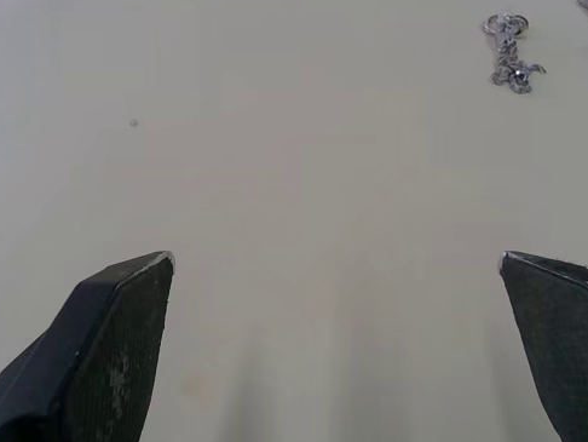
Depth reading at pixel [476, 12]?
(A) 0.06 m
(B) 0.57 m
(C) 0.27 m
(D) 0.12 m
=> (C)
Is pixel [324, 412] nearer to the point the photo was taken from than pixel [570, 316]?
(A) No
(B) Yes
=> (A)
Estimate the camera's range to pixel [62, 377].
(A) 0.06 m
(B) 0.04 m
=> (A)
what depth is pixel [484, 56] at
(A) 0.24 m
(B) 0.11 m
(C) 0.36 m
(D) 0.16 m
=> (A)
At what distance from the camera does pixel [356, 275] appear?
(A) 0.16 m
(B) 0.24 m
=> (A)
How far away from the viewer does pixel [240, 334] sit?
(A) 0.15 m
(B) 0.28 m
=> (A)
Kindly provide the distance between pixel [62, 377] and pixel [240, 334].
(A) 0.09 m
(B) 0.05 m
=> (A)
